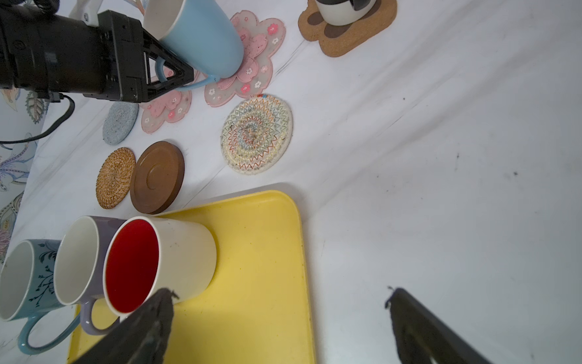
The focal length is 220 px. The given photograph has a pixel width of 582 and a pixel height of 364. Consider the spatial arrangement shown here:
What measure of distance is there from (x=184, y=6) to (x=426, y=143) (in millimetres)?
267

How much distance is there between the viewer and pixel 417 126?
0.21 metres

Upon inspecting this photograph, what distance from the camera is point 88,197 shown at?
411 mm

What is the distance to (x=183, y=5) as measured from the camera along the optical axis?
211 mm

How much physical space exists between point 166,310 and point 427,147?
22.5 cm

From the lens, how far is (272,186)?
0.852 feet

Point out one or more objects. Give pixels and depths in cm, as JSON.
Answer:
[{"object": "pink flower coaster", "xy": [261, 57], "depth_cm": 31.0}]

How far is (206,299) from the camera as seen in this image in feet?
0.84

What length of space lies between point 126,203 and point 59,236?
0.21 metres

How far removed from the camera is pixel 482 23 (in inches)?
8.36

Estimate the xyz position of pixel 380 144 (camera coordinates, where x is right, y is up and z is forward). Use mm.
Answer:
(88, 35, 224)

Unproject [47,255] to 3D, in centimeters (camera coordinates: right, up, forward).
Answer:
(-28.5, -8.1, 24.4)

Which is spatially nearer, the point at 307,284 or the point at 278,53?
the point at 307,284

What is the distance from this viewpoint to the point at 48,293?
0.24 meters

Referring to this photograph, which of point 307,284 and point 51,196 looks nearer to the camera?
point 307,284

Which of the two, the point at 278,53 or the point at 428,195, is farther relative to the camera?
the point at 278,53

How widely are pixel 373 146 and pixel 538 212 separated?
0.12 m

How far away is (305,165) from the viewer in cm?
24.9
